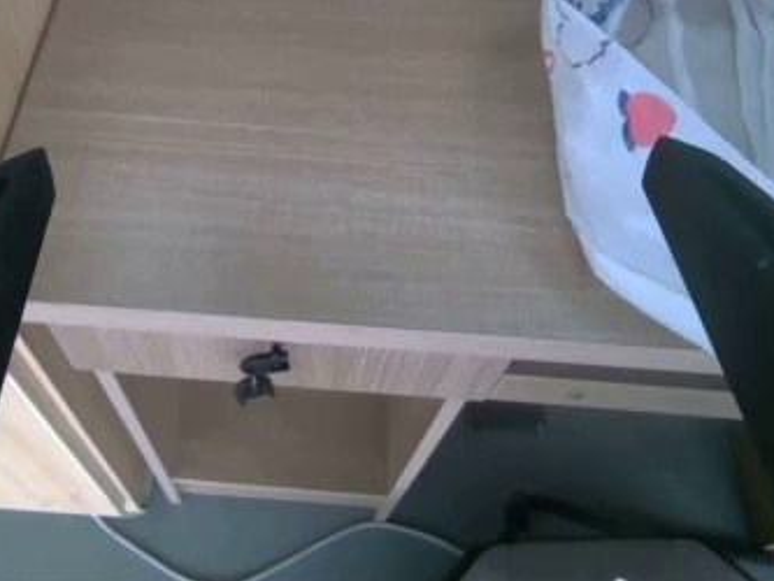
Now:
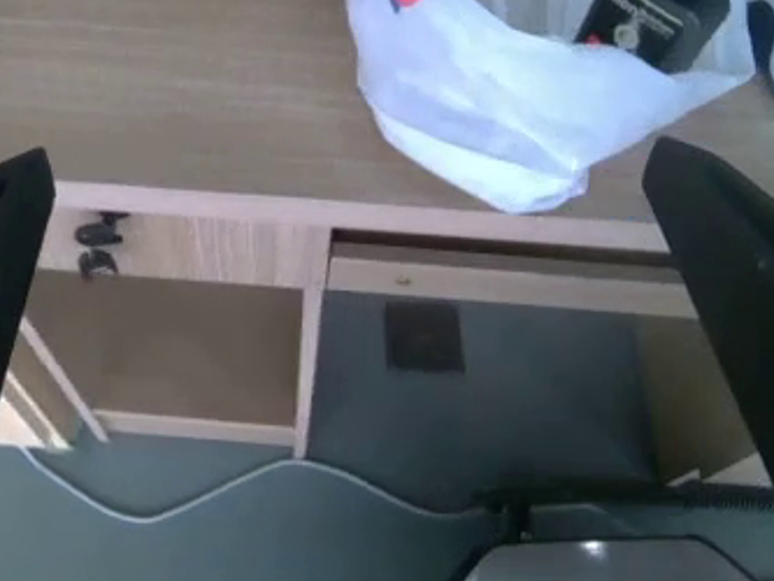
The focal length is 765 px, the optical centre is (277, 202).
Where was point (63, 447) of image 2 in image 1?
[135, 511]
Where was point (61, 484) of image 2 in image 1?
[134, 551]
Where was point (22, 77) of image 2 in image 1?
[179, 190]
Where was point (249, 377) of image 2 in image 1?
[333, 442]
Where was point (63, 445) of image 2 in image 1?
[135, 509]
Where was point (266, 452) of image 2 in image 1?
[344, 513]
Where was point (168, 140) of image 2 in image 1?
[353, 269]
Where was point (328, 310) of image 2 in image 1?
hidden
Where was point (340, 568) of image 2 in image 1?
out of view
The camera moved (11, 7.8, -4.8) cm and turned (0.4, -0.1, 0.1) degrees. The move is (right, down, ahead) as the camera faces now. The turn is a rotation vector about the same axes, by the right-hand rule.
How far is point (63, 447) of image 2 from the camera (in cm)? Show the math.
Match in image 1: (135, 511)
Lens distortion: small
Corrected for the turn = (135, 511) rotated by (-0.4, 0.1, -0.1) degrees = (137, 517)
Shift in x = 137 − 63 = 74 px
Pixels from centre = 137 − 277 = -140 px
Depth = (focal length × move right − pixels from centre × move ahead) ÷ shift = (765 × 11 − (-140) × (-4.8)) ÷ 74 = (8415 − 672) ÷ 74 = 7743 ÷ 74 = 104.6 cm
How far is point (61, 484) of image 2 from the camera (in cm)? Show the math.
Match in image 1: (134, 551)
Lens distortion: small
Corrected for the turn = (134, 551) rotated by (-0.4, 0.1, -0.1) degrees = (136, 558)
Shift in x = 136 − 61 = 75 px
Pixels from centre = 136 − 277 = -141 px
Depth = (focal length × move right − pixels from centre × move ahead) ÷ shift = (765 × 11 − (-141) × (-4.8)) ÷ 75 = (8415 − 676.8) ÷ 75 = 7738.2 ÷ 75 = 103.2 cm
